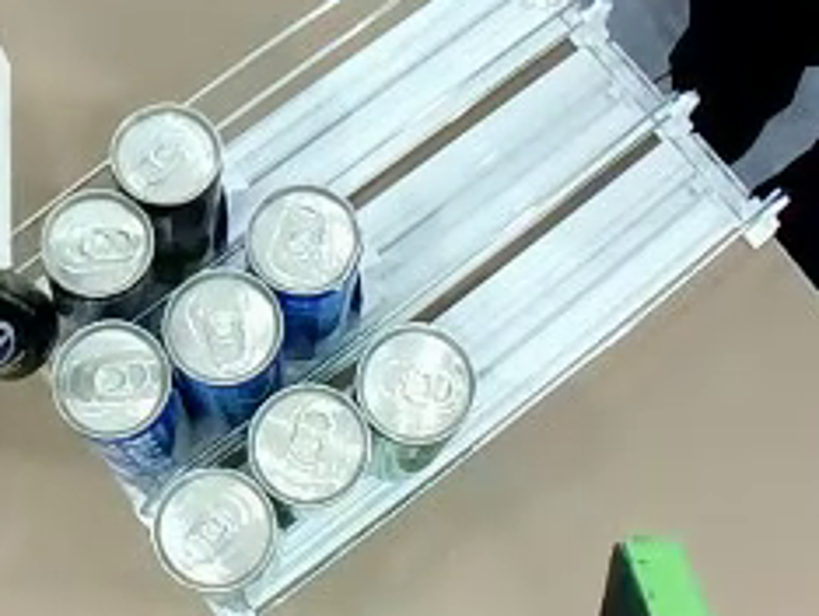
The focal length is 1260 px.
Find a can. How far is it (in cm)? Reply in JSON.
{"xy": [225, 327], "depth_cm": 53.3}
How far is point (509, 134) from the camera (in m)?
0.70
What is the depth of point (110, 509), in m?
0.65
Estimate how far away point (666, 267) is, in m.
0.67
